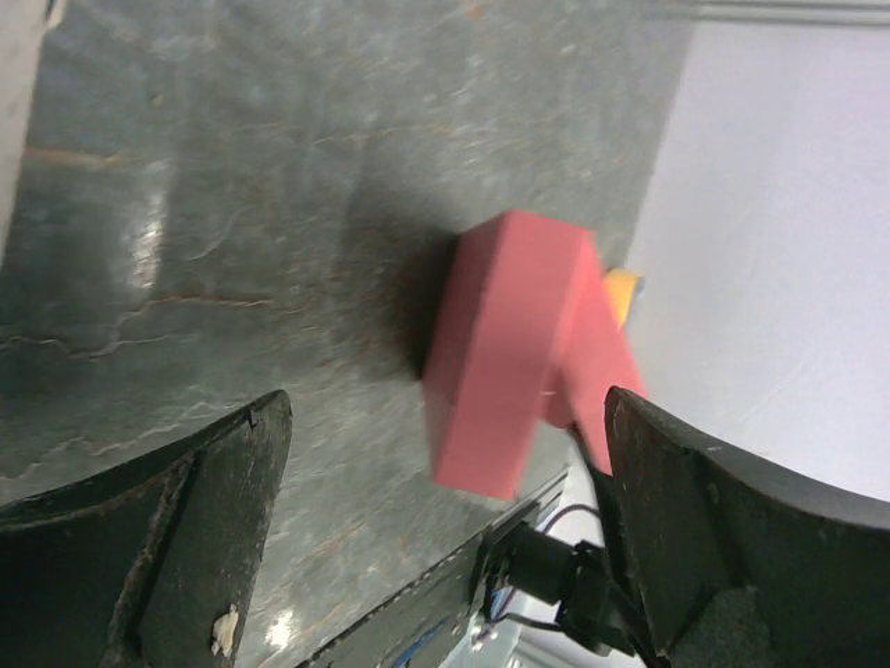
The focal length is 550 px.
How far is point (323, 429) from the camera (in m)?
0.21
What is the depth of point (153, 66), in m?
0.12
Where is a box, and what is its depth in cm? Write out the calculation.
Position in the image: (508, 348)
Edge pixels: (504, 500), (575, 225)
Apparent size = sqrt((575 - 504)^2 + (500 - 225)^2) = 284 px
Physical size: about 8.0 cm
Distance from the camera = focal length * physical size / apparent size = 550 * 8.0 / 284 = 15.5 cm
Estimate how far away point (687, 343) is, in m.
0.79
